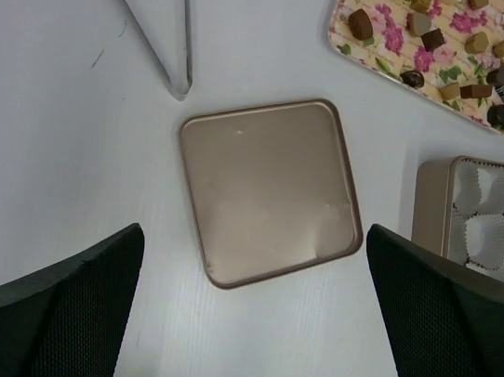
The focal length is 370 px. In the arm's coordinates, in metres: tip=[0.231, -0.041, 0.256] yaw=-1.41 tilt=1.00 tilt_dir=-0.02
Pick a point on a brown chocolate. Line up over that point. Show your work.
Brown chocolate: at (360, 24)
Spot straight below the gripper: (195, 230)
Error right in the image ≈ 0.182 m
Error up in the image ≈ 0.236 m
Image right, in the arm's axes = (cos(yaw), sin(yaw)) = (cos(-1.41), sin(-1.41)) = (0.160, -0.987)
Image up, in the arm's axes = (-sin(yaw), cos(yaw)) = (0.987, 0.160)
Move = error right × image right + error up × image up = 0.182 × (0.160, -0.987) + 0.236 × (0.987, 0.160) = (0.262, -0.142) m
New position = tip + move = (0.231, -0.041) + (0.262, -0.142) = (0.493, -0.183) m
Distance to move = √(0.262² + (-0.142)²) = 0.298 m
Lined up to begin with (within 0.02 m)? 0.298 ≥ 0.02, so no
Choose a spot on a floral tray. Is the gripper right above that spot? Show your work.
Floral tray: at (393, 54)
Spot straight below the gripper: (195, 230)
Error right in the image ≈ 0.241 m
Error up in the image ≈ 0.217 m
Image right, in the arm's axes = (cos(yaw), sin(yaw)) = (cos(-1.41), sin(-1.41)) = (0.160, -0.987)
Image up, in the arm's axes = (-sin(yaw), cos(yaw)) = (0.987, 0.160)
Move = error right × image right + error up × image up = 0.241 × (0.160, -0.987) + 0.217 × (0.987, 0.160) = (0.253, -0.203) m
New position = tip + move = (0.231, -0.041) + (0.253, -0.203) = (0.484, -0.244) m
Distance to move = √(0.253² + (-0.203)²) = 0.324 m
Lined up (within 0.02 m)? 0.324 ≥ 0.02, so no
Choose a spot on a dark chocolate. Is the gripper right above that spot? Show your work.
Dark chocolate: at (414, 78)
Spot straight below the gripper: (195, 230)
Error right in the image ≈ 0.262 m
Error up in the image ≈ 0.184 m
Image right, in the arm's axes = (cos(yaw), sin(yaw)) = (cos(-1.41), sin(-1.41)) = (0.160, -0.987)
Image up, in the arm's axes = (-sin(yaw), cos(yaw)) = (0.987, 0.160)
Move = error right × image right + error up × image up = 0.262 × (0.160, -0.987) + 0.184 × (0.987, 0.160) = (0.224, -0.229) m
New position = tip + move = (0.231, -0.041) + (0.224, -0.229) = (0.455, -0.270) m
Distance to move = √(0.224² + (-0.229)²) = 0.320 m
Lined up (within 0.02 m)? 0.320 ≥ 0.02, so no
